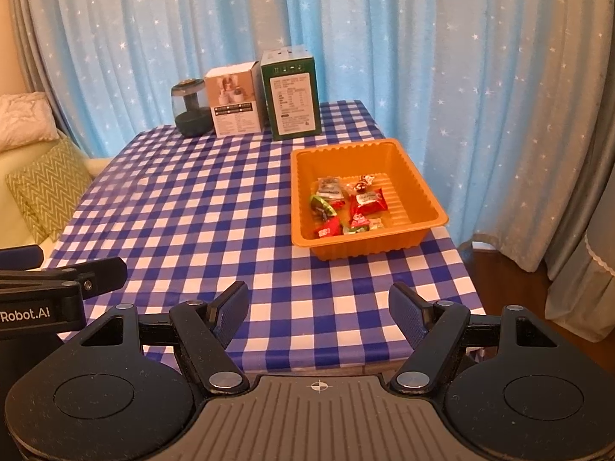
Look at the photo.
**Question:** If the green box at (x=292, y=97) were slid to the orange tray at (x=422, y=189), which way would it move in the image, down or up?
**Answer:** Down.

**Question:** Pretend the robot grabs the green box at (x=292, y=97) and brings it to the orange tray at (x=422, y=189). Does the gripper carry it left or right in the frame?
**Answer:** Right.

**Question:** With the orange tray at (x=422, y=189) as reference, answer right or left: where is the white box at (x=234, y=104) in the image?
**Answer:** Left.

**Question:** Look at the green box at (x=292, y=97). Is the orange tray at (x=422, y=189) farther from the camera than that, or closer?
**Answer:** Closer.

**Question:** Does the orange tray at (x=422, y=189) measure wider than 0.42 m? Answer yes or no.
**Answer:** No.

**Question:** Is the orange tray at (x=422, y=189) at a larger or smaller distance from the camera than the white box at (x=234, y=104)? Say farther or closer.
**Answer:** Closer.

**Question:** Measured from the white box at (x=234, y=104), is the orange tray at (x=422, y=189) up or down in the camera frame?
**Answer:** Down.

